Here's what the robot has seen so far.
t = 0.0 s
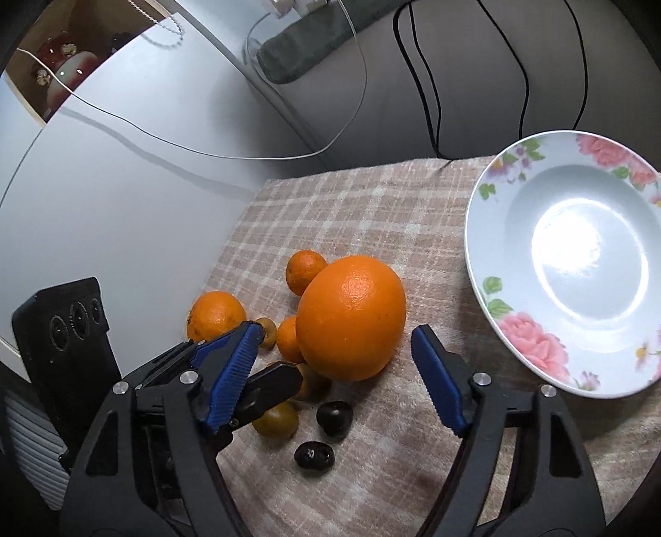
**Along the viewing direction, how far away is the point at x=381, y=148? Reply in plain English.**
40.9 centimeters from the camera.

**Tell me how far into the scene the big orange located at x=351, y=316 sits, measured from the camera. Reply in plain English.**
I'd estimate 12.2 centimeters.

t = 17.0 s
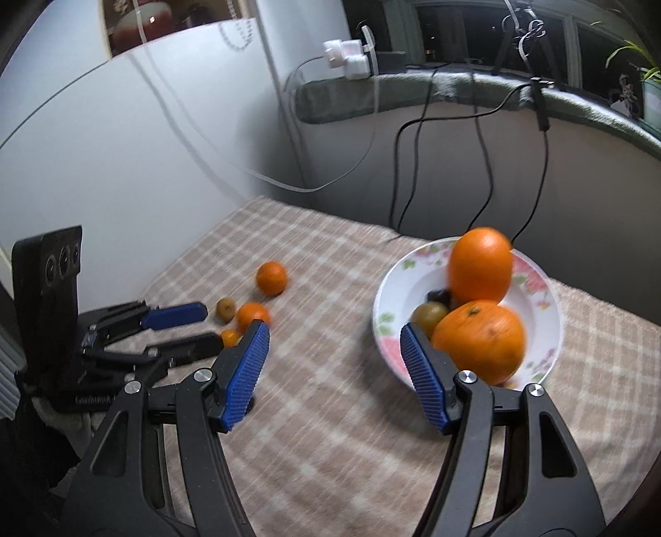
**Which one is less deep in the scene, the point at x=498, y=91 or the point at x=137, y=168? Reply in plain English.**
The nearer one is the point at x=498, y=91.

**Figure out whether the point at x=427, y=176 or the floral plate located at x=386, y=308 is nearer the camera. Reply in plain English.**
I'd say the floral plate located at x=386, y=308.

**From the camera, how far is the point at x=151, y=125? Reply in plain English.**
Depth: 29.1 centimeters.

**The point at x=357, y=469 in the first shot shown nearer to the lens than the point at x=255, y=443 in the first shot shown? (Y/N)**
Y

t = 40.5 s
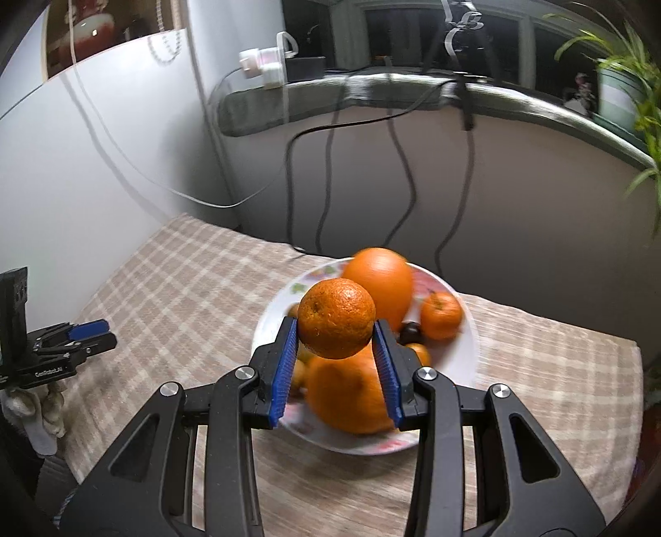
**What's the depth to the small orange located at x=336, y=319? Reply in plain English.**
Looks like 10.5 centimeters.

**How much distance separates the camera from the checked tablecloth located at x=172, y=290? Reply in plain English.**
Roughly 29.5 centimeters from the viewpoint.

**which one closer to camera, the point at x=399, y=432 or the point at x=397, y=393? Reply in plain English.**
That would be the point at x=397, y=393.

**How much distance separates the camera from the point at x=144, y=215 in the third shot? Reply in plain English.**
About 38.6 centimeters.

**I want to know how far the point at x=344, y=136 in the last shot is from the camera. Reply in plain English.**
Its depth is about 33.1 centimeters.

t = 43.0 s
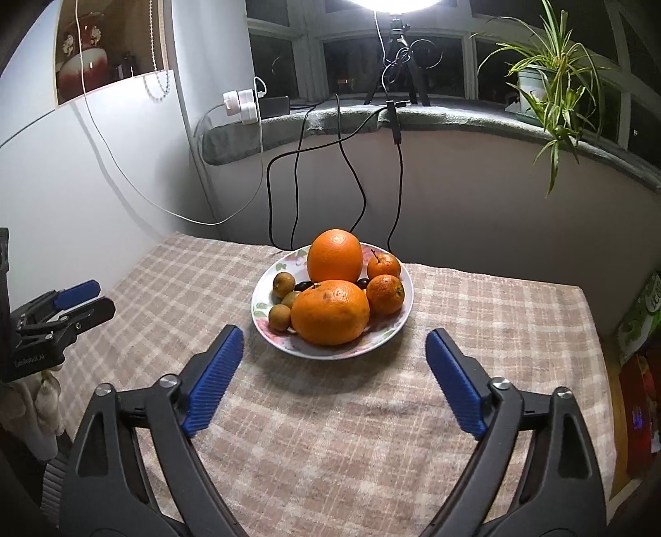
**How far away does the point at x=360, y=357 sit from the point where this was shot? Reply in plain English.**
Maybe 23.8 centimeters.

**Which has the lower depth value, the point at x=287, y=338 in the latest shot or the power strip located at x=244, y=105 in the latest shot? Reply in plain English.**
The closer one is the point at x=287, y=338 in the latest shot.

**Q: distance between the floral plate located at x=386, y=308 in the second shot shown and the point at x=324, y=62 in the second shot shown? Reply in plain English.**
It comes to 60.7 centimeters.

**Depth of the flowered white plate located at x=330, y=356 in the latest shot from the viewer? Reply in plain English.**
20.9 centimeters from the camera.

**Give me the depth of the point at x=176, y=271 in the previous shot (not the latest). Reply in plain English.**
The depth is 32.2 centimeters.

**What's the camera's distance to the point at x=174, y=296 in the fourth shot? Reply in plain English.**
Roughly 34.1 centimeters.

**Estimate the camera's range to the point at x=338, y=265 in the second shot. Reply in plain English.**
Roughly 30.7 centimeters.

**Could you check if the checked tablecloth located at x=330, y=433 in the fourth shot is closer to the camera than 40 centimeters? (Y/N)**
Y

